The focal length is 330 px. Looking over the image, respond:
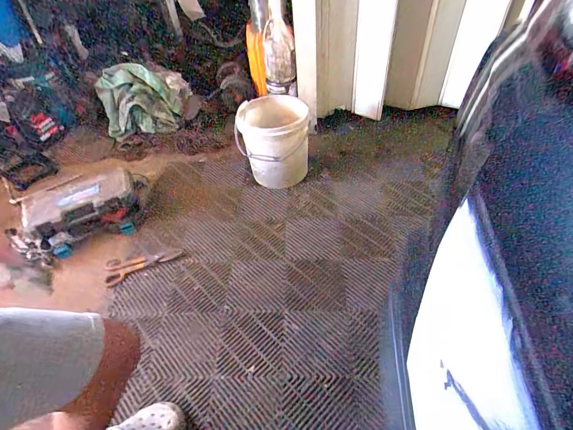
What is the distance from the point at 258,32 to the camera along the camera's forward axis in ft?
5.232

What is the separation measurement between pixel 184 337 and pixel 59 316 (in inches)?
23.14

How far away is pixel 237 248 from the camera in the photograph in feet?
4.268

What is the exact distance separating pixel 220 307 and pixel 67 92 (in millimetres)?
1447

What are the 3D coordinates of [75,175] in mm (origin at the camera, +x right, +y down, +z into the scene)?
(-1031, -194, 1626)

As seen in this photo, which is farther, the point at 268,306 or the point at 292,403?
the point at 268,306

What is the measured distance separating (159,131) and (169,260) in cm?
80.3

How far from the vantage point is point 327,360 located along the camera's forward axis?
0.986 m

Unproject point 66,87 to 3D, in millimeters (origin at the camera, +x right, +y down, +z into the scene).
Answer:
(-1139, -661, 1729)

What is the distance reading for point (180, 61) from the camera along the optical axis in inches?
80.47

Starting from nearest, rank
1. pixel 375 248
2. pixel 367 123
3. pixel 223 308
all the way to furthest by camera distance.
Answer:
pixel 223 308 → pixel 375 248 → pixel 367 123

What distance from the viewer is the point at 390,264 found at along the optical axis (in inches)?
47.12

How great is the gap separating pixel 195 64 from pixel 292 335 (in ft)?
5.711

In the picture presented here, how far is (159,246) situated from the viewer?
1.300 metres

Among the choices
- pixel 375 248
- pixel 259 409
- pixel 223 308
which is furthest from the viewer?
pixel 375 248

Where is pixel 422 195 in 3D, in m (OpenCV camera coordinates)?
(0.552, -0.078, 1.355)

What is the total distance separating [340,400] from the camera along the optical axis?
0.910 metres

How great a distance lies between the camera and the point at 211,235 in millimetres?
1357

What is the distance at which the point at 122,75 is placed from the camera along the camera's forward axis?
1.631 meters

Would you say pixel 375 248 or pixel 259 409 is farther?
pixel 375 248

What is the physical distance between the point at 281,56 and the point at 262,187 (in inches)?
24.35

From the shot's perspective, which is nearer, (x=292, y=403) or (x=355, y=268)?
(x=292, y=403)

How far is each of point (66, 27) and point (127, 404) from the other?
6.216ft
